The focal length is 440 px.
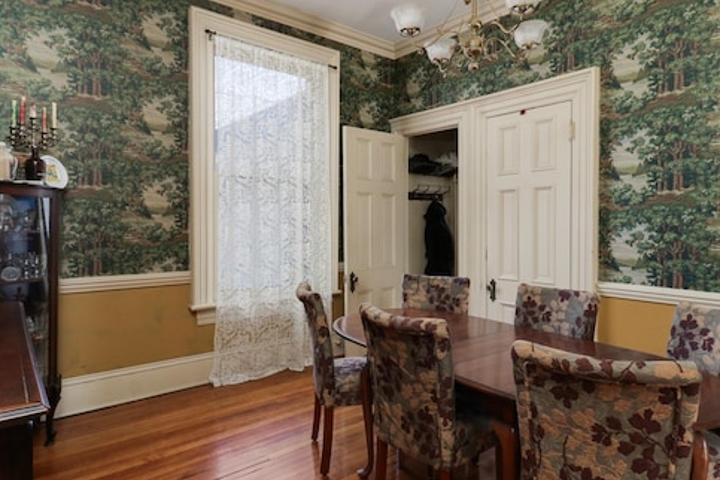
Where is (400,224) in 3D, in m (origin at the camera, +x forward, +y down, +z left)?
(4.45, -0.15, -0.40)

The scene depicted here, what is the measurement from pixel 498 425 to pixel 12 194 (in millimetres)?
2777

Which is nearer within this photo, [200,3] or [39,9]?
[39,9]

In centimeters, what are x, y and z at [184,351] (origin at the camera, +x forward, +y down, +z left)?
(346, 87, 137)

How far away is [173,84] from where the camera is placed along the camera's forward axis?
133 inches

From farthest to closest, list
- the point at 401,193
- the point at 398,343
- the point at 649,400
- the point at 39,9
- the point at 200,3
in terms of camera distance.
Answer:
the point at 401,193 > the point at 200,3 > the point at 39,9 > the point at 398,343 > the point at 649,400

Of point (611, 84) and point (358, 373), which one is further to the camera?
point (611, 84)

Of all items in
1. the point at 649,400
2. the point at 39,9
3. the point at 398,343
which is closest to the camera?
the point at 649,400

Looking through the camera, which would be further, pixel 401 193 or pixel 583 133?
pixel 401 193

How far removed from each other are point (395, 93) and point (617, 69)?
2202mm

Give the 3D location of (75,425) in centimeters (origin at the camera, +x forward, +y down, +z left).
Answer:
(284, 119, 182)

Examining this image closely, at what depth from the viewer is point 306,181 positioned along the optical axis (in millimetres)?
3994

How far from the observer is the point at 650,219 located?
285 cm

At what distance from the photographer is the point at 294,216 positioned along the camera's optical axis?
392 cm

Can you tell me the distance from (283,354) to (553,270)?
231 centimetres

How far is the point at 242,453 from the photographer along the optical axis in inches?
98.3

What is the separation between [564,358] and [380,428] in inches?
38.4

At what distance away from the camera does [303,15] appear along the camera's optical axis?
3971 mm

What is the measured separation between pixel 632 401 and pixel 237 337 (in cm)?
302

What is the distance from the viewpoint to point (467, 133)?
12.9ft

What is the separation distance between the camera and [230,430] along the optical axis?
110 inches

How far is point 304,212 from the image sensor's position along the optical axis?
3.98 metres

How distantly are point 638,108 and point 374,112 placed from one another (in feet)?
7.85
